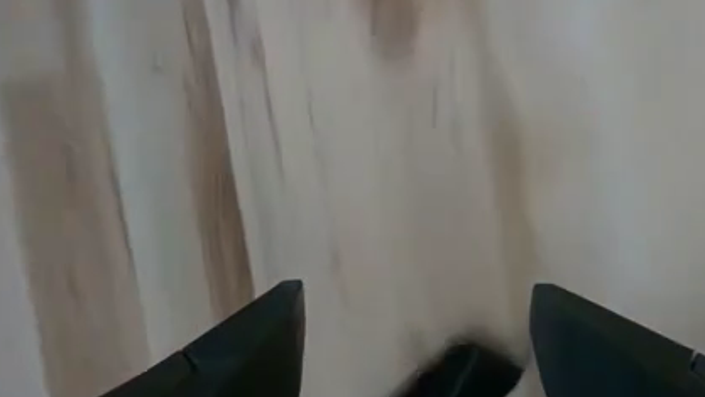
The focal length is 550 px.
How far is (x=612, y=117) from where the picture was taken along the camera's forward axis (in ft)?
0.592

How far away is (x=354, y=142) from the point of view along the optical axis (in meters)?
0.194

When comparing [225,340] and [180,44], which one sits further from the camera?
[180,44]

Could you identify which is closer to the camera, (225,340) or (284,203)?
(225,340)

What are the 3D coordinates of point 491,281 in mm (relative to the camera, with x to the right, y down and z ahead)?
(47, 28, 185)

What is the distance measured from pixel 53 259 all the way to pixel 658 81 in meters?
0.226

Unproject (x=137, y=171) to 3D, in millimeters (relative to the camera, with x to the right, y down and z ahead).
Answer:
(-80, -10, 207)

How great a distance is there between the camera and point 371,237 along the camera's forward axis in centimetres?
19.2

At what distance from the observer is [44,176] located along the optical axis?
21.3 centimetres

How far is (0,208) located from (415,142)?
16.2 centimetres

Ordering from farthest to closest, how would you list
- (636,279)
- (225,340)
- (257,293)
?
(257,293) > (636,279) > (225,340)

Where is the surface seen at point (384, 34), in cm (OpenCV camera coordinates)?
(1.1, -5.7, 19.4)

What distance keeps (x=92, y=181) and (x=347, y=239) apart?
0.100m

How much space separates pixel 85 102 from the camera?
8.32 inches

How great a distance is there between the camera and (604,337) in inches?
3.10

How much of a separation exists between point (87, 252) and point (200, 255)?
45mm

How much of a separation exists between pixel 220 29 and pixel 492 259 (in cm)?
12.8

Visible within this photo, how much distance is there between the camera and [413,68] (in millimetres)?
192

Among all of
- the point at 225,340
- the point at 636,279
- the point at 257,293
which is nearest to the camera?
the point at 225,340

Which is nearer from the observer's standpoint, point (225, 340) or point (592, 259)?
point (225, 340)

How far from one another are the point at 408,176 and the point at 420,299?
1.69 inches

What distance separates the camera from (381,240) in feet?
0.627

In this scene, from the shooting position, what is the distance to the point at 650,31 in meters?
0.180
